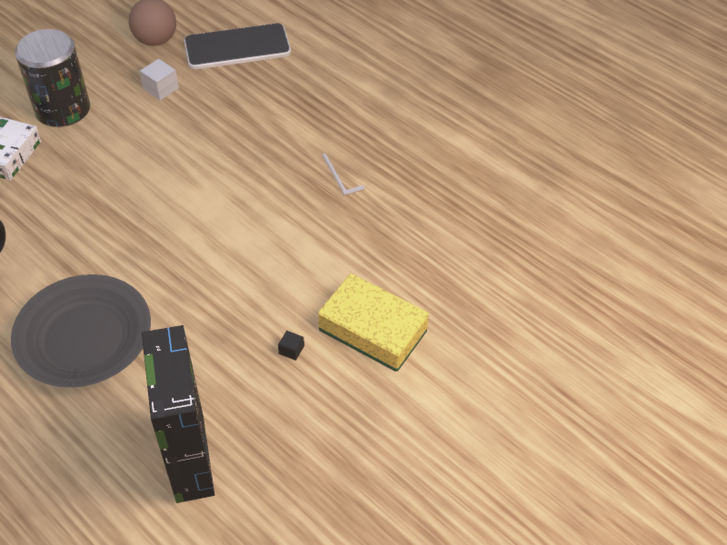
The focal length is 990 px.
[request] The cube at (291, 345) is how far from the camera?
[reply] 1.08 m
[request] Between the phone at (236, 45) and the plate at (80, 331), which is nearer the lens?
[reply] The plate
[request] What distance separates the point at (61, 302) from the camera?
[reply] 1.13 m
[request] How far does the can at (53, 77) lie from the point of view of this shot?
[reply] 1.25 m
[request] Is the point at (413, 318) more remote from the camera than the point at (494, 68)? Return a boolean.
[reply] False
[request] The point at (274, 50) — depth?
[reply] 1.41 m
